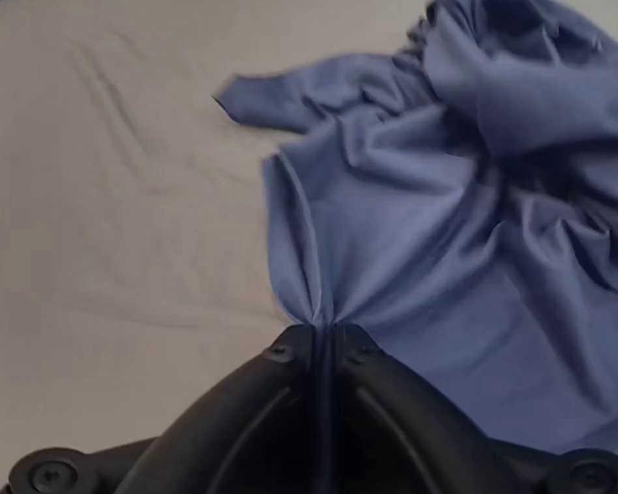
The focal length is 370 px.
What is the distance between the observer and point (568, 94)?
0.126 m

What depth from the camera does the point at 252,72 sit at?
288 mm

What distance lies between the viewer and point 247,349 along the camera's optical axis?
0.174 m

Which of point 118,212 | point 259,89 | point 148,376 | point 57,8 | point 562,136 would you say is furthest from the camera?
point 57,8

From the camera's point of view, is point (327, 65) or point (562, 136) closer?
point (562, 136)

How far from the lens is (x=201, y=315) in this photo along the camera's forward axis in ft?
0.603

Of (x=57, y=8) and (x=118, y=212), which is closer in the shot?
(x=118, y=212)

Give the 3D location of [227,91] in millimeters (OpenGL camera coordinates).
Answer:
(-59, 108, -242)

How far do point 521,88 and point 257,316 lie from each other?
16.5 cm

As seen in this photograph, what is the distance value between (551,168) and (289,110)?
168 mm

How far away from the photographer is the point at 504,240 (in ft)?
0.551

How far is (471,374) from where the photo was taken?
148mm

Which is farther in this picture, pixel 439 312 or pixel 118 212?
pixel 118 212

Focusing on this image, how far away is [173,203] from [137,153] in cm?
6.1

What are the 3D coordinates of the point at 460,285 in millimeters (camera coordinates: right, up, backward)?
(68, -20, -161)

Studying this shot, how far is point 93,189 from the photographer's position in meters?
0.230

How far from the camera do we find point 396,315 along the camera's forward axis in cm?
15.4

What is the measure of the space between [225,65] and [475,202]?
0.808 feet

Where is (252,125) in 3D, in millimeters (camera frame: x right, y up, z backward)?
(-40, 84, -247)

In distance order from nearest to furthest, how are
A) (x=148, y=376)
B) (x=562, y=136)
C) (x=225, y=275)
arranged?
(x=562, y=136), (x=148, y=376), (x=225, y=275)

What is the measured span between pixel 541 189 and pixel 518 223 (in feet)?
0.075

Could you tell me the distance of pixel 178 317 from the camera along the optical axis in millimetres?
184

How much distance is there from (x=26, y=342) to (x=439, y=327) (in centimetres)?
22.2
